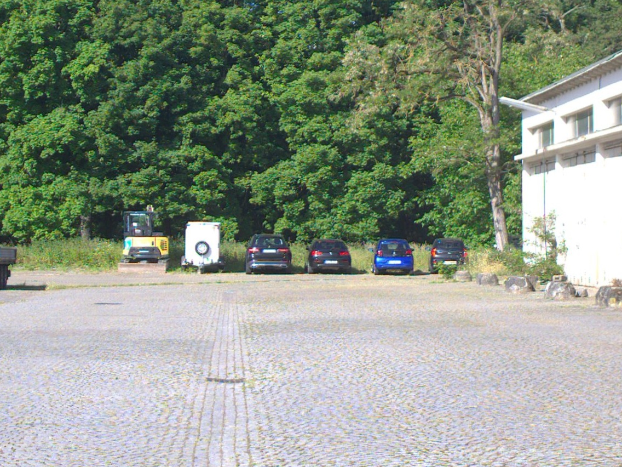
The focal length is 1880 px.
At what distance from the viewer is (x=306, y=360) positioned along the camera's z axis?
24.1m

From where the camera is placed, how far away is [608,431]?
14.3 metres

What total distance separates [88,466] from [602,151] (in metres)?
39.2

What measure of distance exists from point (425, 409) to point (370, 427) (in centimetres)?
143

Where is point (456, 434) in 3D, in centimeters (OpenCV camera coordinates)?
(113, 154, 1456)

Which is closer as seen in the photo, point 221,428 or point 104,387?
point 221,428

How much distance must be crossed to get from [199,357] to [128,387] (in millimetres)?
4895

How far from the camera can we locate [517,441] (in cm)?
1364

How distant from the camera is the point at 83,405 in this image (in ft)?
57.6

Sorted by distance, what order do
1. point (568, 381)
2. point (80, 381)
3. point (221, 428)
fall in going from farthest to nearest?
1. point (80, 381)
2. point (568, 381)
3. point (221, 428)

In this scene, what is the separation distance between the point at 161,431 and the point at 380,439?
207 centimetres

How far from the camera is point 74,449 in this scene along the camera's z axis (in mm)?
13832

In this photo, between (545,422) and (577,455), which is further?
(545,422)

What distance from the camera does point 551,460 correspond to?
1261 cm

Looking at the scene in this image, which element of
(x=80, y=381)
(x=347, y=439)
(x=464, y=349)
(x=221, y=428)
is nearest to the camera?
(x=347, y=439)

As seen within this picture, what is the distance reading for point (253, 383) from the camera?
70.9ft

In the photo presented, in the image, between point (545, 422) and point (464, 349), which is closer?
point (545, 422)

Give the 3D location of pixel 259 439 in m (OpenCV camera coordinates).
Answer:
(-0.40, 1.61, 14.71)

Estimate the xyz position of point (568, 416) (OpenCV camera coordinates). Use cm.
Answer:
(212, 149, 1550)

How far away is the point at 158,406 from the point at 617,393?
14.1 ft

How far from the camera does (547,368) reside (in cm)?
2114

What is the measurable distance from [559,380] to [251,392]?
10.5ft

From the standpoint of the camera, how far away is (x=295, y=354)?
2510cm
